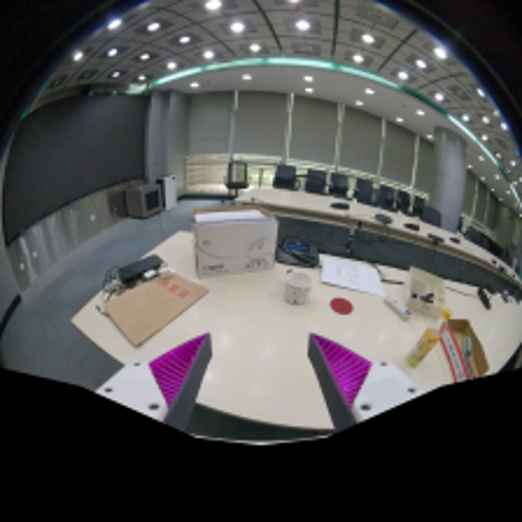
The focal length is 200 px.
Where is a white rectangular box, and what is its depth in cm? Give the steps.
Location: (234, 241)
Edge pixels: (194, 242), (276, 242)
Size in the image = 276 - 194 = 82 px
True size ≈ 31.3 cm
Distance from the camera = focal length × true size / size in the image = 200 × 31.3 / 82 = 76.3 cm
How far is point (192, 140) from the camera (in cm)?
455.8
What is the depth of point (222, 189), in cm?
527.7
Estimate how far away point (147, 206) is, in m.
3.527
